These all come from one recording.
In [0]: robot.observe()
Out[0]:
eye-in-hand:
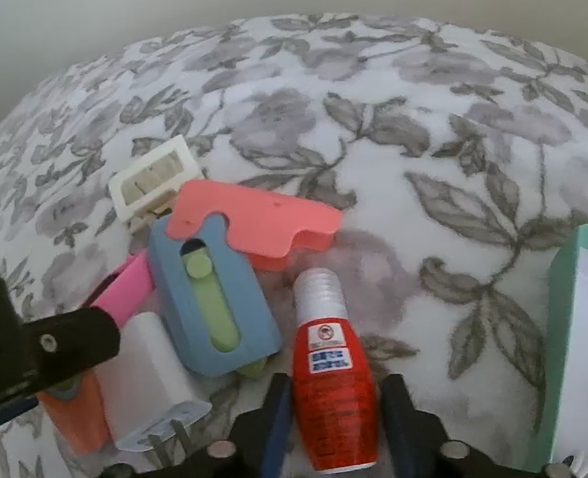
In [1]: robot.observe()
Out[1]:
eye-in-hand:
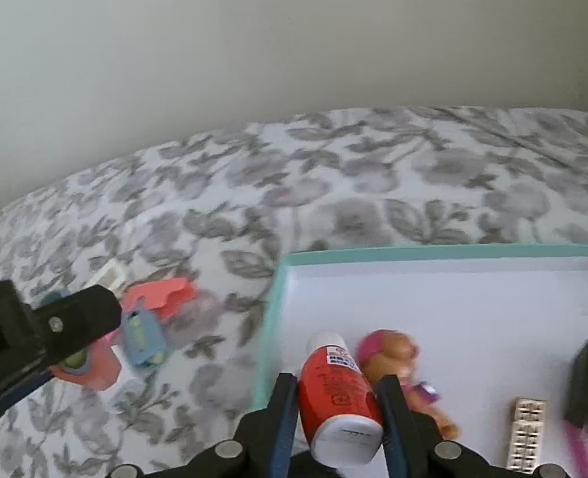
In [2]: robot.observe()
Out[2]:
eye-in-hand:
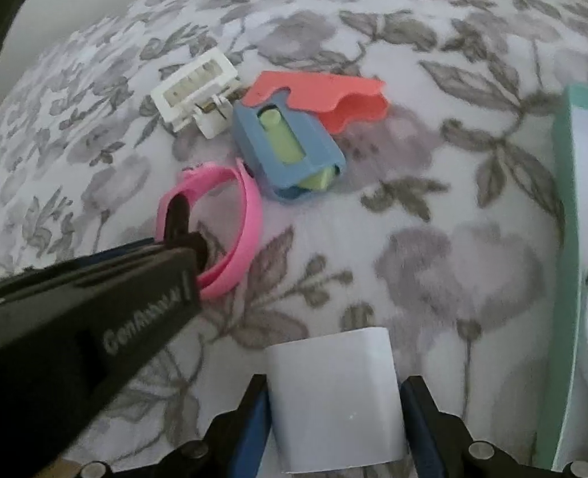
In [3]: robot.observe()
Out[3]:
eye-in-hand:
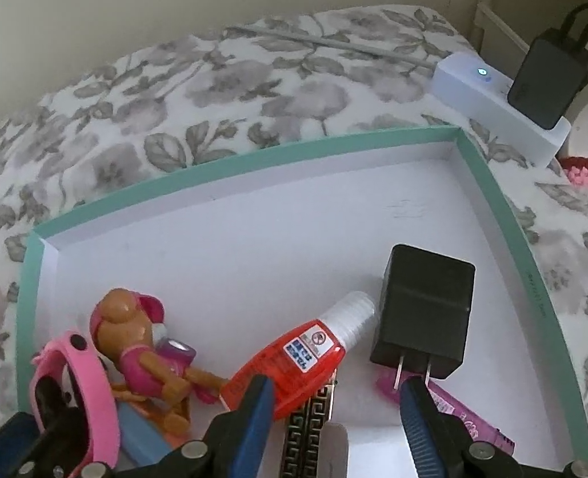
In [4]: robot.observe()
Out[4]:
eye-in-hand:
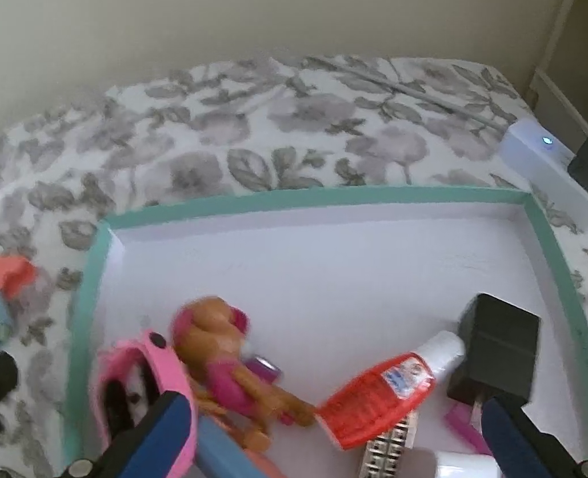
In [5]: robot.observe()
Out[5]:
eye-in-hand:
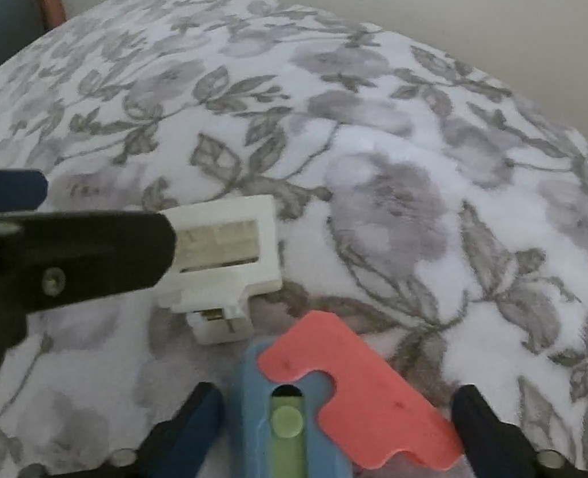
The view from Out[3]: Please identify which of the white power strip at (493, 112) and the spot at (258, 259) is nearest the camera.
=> Looks like the spot at (258, 259).
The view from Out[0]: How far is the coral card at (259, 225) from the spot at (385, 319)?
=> 0.063 m
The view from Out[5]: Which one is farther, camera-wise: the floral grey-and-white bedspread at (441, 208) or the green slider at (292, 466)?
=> The floral grey-and-white bedspread, I'd say.
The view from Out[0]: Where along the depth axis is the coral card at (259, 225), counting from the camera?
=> Somewhere near 0.142 m.
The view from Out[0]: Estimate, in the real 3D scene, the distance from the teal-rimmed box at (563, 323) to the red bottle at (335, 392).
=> Estimated: 0.082 m.
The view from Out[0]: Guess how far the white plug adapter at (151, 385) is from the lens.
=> It's about 0.114 m away.
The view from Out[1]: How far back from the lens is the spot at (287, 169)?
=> Around 0.385 m.
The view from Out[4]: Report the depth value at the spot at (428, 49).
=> Approximately 0.397 m.
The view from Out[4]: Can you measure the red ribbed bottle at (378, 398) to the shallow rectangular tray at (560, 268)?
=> Approximately 0.148 m.
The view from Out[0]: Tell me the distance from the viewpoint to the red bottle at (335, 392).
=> Somewhere near 0.103 m.
